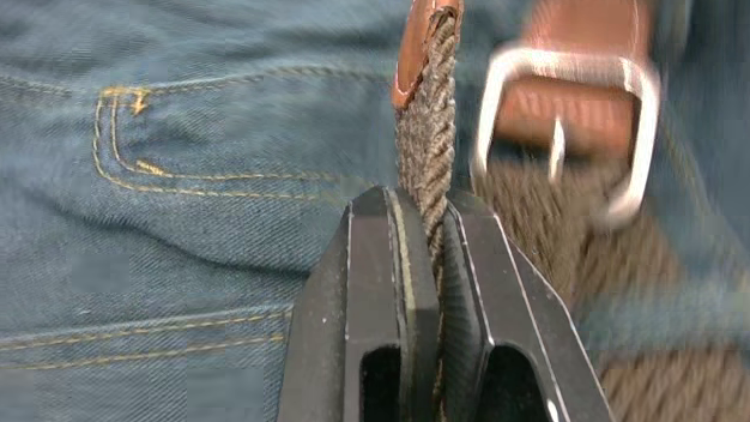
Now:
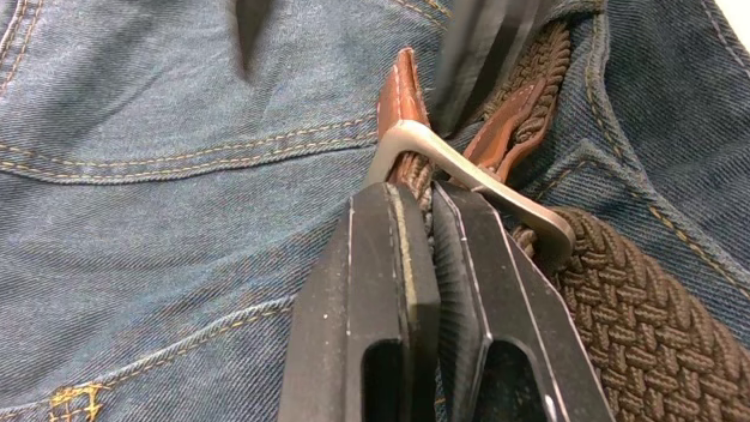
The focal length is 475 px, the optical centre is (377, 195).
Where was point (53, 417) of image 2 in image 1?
[97, 107]
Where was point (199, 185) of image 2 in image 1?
out of view
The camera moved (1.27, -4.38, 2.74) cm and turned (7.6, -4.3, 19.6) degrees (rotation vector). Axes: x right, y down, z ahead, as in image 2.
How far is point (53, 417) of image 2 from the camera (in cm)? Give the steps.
Match in image 1: (97, 107)
Lens distortion: small
Corrected for the turn = (97, 107) rotated by (-7.6, 4.3, -19.6) degrees = (141, 260)
Shift in y = 260 - 417 = -157 px
Pixels from centre = 260 - 195 = 65 px
Depth = (focal length · move down - pixels from centre · move ahead) / shift = (475 · (-4.38) - 65 · 2.74) / (-157) = (-2080.5 - 178.1) / (-157) = -2258.6 / (-157) = 14.4 cm
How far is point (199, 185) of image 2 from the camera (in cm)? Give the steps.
Match in image 1: out of view, so can't triangulate
Depth by eye ≈ 18.0 cm
